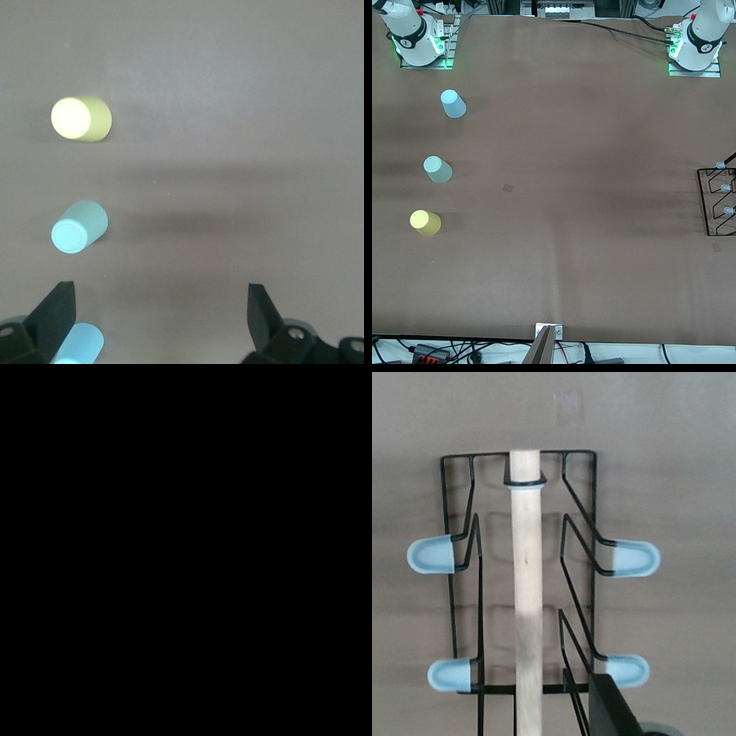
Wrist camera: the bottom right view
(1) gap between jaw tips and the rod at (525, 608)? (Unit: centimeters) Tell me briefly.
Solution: The rod at (525, 608) is located 5.2 cm from the end effector's fingertips.
